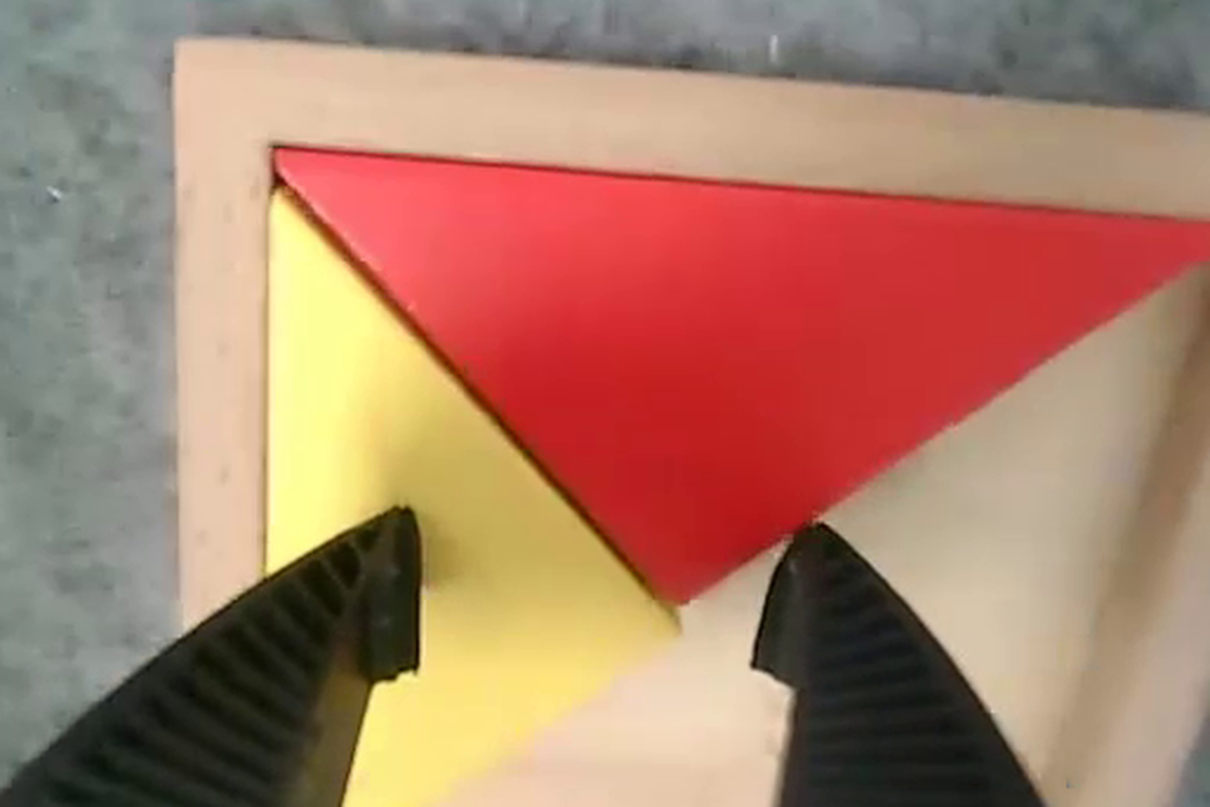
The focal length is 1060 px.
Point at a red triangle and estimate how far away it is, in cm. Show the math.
Location: (707, 356)
Edges: (718, 578), (748, 186)
Apparent size = √((748 − 718)² + (578 − 186)²) = 393 px
Actual size ≈ 4.7 cm
Distance from the camera = focal length × actual size / apparent size = 1060 × 4.7 / 393 = 12.7 cm
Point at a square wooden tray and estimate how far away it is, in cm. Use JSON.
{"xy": [1046, 532], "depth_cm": 12.8}
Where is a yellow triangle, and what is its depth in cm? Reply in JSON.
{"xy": [535, 615], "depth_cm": 12.9}
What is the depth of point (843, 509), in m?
0.129
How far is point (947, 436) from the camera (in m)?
0.125
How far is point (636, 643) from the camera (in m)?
0.130
